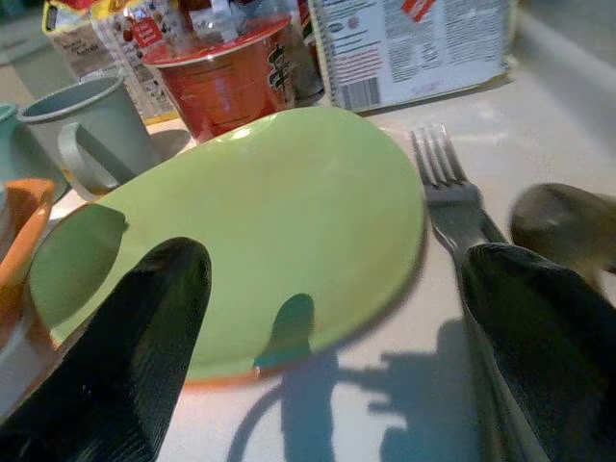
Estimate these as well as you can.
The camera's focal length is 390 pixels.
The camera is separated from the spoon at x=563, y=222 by 0.178 m.
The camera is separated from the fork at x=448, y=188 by 0.212 m.
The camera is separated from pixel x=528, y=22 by 0.300 m.
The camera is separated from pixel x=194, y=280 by 0.091 m.
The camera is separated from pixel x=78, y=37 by 0.394 m.
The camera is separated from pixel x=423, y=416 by 0.132 m.
